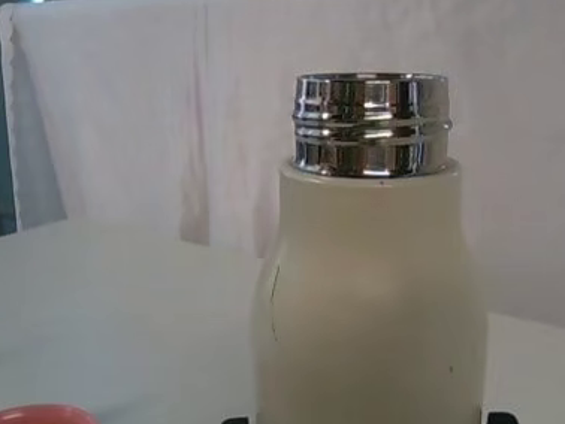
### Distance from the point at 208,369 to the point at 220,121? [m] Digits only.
0.406

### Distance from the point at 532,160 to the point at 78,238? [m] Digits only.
0.613

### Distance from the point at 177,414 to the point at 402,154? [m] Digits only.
0.333

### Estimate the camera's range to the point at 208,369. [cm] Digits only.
46.2

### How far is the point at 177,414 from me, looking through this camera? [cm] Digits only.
40.3

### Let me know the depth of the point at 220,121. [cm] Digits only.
78.8

